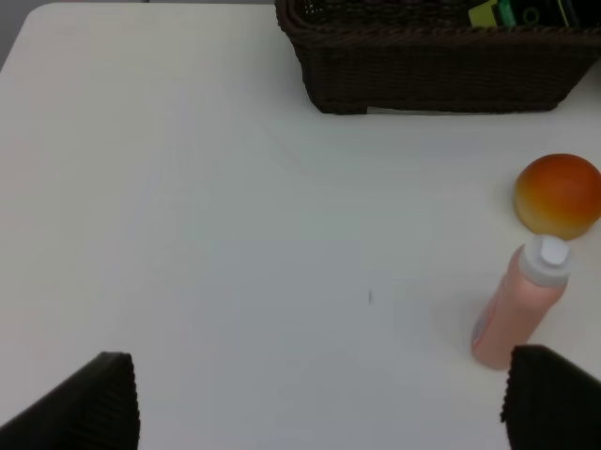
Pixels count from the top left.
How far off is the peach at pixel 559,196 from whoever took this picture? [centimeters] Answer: 43.7 centimeters
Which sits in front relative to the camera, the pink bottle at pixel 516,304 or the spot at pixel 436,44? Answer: The pink bottle at pixel 516,304
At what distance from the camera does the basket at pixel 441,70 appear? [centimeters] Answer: 49.3 centimeters
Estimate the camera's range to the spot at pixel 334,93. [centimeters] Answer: 52.4 centimeters
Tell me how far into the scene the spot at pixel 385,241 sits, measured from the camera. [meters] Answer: 0.456 meters
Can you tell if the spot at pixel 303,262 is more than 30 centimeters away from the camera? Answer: Yes
